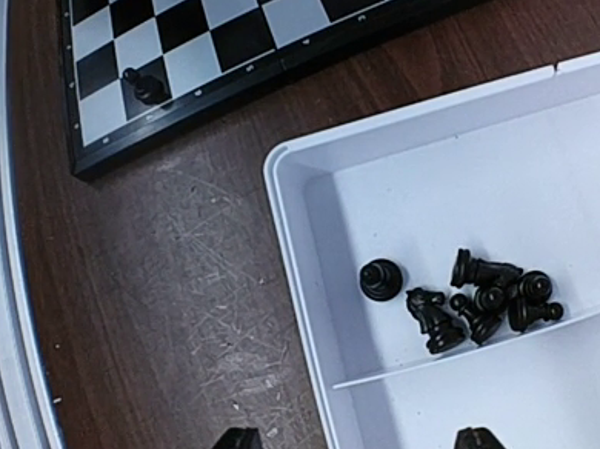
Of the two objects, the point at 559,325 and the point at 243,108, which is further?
the point at 243,108

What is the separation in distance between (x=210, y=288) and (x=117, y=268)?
61mm

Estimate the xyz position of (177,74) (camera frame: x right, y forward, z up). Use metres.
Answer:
(-0.070, 0.281, 0.083)

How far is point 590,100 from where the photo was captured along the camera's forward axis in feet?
0.735

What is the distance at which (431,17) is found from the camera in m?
0.255

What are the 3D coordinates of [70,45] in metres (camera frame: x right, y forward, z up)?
(-0.157, 0.314, 0.116)

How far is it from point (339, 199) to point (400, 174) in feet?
0.105

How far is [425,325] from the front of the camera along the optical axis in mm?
220

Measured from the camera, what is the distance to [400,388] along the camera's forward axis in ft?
0.743

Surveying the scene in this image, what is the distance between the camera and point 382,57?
0.265m

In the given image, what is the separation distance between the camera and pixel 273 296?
0.257m

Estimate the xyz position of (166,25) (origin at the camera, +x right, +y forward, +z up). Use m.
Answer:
(-0.082, 0.292, 0.118)

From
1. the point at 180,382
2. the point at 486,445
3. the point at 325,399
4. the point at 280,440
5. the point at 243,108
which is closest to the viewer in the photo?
the point at 486,445

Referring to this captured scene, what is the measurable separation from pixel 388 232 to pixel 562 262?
82 millimetres

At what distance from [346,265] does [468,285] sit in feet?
0.189

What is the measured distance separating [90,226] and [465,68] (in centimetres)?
23.1

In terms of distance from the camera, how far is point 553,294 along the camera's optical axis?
0.214m

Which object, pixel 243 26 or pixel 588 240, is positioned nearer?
pixel 588 240

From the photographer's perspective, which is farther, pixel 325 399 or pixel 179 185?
pixel 179 185

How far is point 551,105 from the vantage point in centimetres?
22.6

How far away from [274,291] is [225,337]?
3.5 centimetres

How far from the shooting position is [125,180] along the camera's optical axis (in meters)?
0.297

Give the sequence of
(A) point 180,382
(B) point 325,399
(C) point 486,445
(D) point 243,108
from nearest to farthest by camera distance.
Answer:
(C) point 486,445, (B) point 325,399, (A) point 180,382, (D) point 243,108
